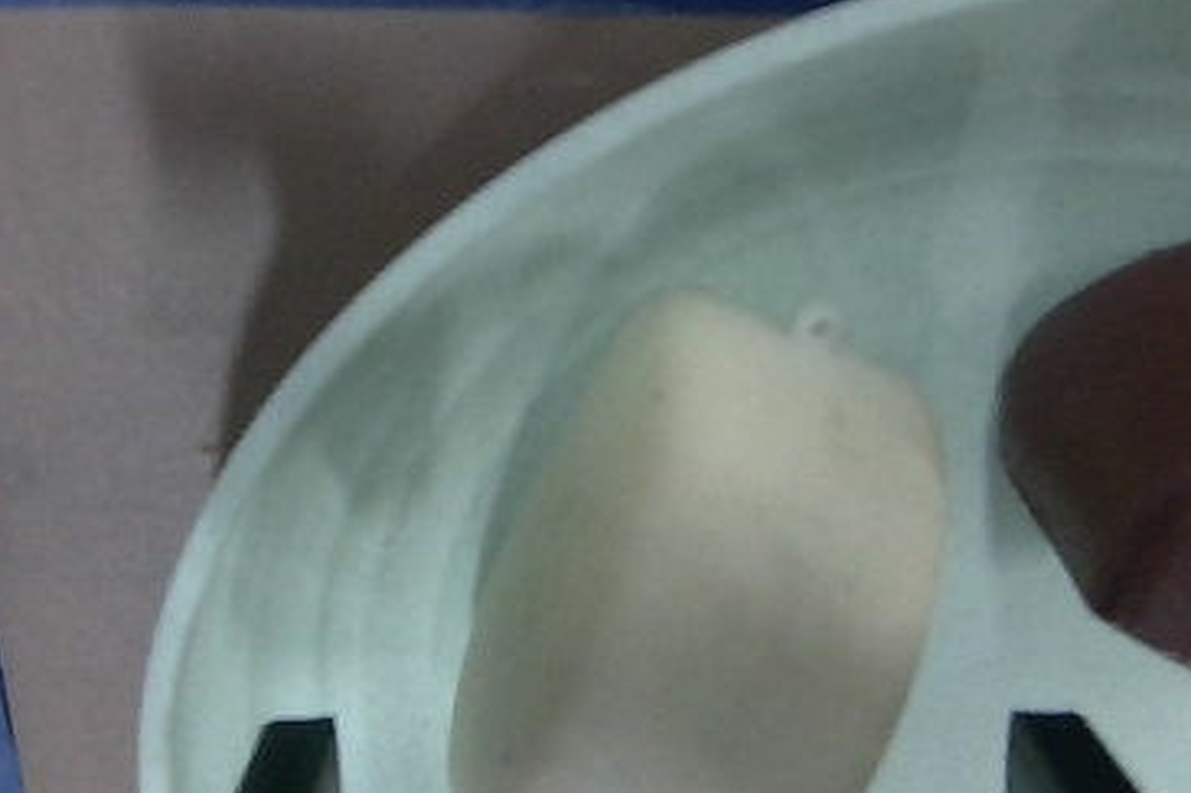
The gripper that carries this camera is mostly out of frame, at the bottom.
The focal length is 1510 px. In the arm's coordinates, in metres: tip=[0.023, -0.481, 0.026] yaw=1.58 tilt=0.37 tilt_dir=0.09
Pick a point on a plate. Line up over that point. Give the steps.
Plate: at (938, 155)
Where the gripper would land: (667, 785)
Gap right in the image ≈ 0.029 m
Gap up in the image ≈ 0.062 m
Image right, in the arm's axes = (cos(yaw), sin(yaw)) = (cos(1.58), sin(1.58)) = (-0.009, 1.000)
Image up, in the arm's axes = (-sin(yaw), cos(yaw)) = (-1.000, -0.009)
Move = gap right × image right + gap up × image up = 0.029 × (-0.009, 1.000) + 0.062 × (-1.000, -0.009) = (-0.062, 0.028) m
Goal = tip + move = (0.023, -0.481) + (-0.062, 0.028) = (-0.039, -0.453) m
Distance to move = √((-0.062)² + 0.028²) = 0.068 m
Lined up before moving (within 0.02 m)? 0.068 ≥ 0.02, so no
